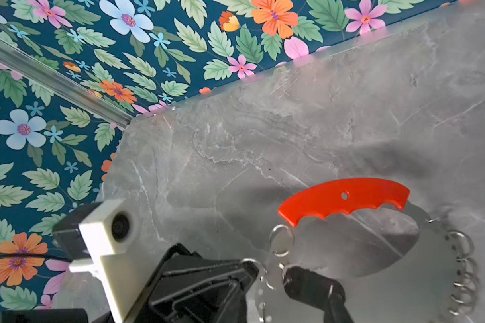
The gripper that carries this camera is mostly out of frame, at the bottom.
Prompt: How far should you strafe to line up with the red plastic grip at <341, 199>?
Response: Close to 5.2 centimetres right.

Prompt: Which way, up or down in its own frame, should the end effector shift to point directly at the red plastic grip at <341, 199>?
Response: Move down.

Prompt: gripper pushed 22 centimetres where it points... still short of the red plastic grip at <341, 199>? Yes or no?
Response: No

